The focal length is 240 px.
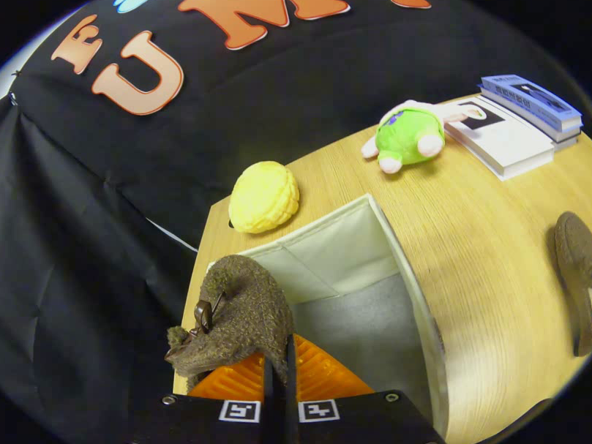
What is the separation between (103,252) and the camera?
0.64 metres

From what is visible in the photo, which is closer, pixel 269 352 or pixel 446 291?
pixel 269 352

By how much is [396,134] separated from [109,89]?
2.669ft

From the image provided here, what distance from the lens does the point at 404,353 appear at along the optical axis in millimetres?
222

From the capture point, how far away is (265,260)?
0.24 m

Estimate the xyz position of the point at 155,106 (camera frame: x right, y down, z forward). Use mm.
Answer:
(-406, -408, 545)

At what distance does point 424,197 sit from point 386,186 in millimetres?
80

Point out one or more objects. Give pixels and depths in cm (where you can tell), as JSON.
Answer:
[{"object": "worktop", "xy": [486, 258]}, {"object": "open storage box", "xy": [384, 287], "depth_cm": 29.1}, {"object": "yellow bun-shaped toy", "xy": [263, 196], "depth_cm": 44.1}]

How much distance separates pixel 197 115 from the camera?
59.1cm

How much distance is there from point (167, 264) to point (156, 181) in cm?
37.0

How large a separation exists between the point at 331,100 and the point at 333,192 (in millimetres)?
317

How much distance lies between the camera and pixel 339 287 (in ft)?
0.98

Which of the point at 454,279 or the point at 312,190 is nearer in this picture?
the point at 454,279

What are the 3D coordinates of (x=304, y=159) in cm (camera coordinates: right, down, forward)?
(2.4, -19.6, 63.9)

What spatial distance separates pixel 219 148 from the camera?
67.9 centimetres

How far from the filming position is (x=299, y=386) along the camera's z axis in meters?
0.08

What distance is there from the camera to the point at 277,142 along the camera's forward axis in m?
0.67
